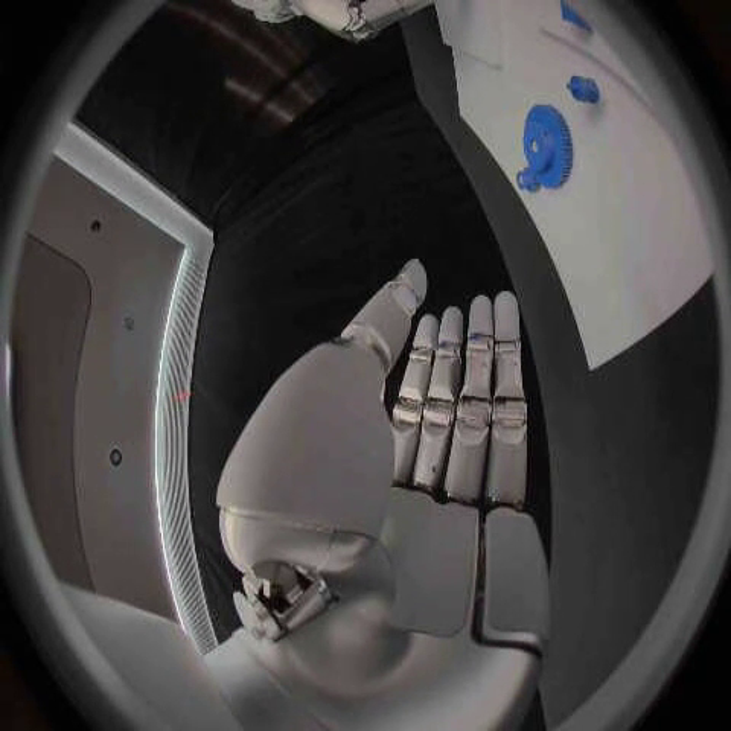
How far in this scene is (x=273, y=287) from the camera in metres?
0.873

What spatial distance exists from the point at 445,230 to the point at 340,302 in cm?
42.4

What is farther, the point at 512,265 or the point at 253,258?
the point at 253,258

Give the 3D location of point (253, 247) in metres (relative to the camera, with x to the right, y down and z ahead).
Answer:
(-0.657, -0.542, 1.007)

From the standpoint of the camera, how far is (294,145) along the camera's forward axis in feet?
3.018

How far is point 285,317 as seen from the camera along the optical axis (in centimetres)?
81.2

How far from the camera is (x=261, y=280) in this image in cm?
91.9

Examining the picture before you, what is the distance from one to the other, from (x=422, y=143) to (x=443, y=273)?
57.9cm

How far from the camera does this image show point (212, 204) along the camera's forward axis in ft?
3.595

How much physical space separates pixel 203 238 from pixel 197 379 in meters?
0.916

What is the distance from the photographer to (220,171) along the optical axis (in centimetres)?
91.5

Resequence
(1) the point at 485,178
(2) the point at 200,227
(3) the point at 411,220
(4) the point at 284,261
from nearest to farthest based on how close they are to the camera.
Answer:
(1) the point at 485,178
(3) the point at 411,220
(4) the point at 284,261
(2) the point at 200,227

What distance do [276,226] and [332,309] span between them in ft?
2.032

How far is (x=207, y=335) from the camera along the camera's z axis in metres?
1.052

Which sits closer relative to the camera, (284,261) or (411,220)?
(411,220)

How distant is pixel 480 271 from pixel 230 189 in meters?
1.581

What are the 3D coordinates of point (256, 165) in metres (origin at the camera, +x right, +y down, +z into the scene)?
(-0.710, -1.024, 0.966)

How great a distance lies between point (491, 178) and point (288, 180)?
4.007ft

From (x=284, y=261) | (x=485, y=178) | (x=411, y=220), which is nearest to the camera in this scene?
(x=485, y=178)

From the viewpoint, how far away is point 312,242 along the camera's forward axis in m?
0.827

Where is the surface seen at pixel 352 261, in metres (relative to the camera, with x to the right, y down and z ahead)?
(-0.057, -0.312, 0.734)

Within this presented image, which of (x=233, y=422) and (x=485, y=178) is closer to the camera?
(x=485, y=178)

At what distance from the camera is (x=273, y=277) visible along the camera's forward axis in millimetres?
884
